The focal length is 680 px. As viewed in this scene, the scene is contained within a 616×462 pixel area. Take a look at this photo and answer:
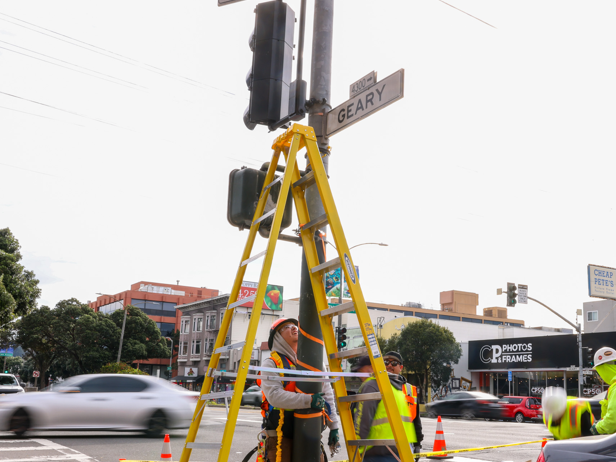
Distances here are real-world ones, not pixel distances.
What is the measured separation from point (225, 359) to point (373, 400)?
150 cm

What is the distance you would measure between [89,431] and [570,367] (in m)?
36.3

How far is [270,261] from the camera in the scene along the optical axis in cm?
445

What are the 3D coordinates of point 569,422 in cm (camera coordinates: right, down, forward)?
(251, 184, 630)

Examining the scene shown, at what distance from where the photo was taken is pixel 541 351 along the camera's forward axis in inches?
1872

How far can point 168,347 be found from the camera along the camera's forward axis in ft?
236

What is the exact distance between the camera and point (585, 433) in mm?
6379

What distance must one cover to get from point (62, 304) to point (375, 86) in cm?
6589

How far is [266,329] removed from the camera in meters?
64.2

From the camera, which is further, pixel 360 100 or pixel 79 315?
pixel 79 315

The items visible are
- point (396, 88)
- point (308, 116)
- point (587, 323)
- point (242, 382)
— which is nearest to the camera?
point (242, 382)

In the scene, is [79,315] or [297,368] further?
[79,315]

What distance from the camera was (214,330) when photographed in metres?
72.4

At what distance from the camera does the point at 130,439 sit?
15217 mm

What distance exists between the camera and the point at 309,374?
4174 mm

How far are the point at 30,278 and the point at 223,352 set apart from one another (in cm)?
3433

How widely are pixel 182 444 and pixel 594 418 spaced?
28.1 ft

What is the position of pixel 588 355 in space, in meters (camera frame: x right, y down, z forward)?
(16.58, 7.38, 38.89)

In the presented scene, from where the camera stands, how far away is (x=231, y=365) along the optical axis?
458cm

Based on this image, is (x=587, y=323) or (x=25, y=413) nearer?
(x=25, y=413)

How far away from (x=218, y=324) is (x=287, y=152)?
6889cm

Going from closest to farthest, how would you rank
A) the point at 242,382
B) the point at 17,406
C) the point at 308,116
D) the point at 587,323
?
the point at 242,382 → the point at 308,116 → the point at 17,406 → the point at 587,323

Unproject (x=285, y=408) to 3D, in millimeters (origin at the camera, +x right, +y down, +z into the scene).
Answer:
(-155, 1245, 4717)
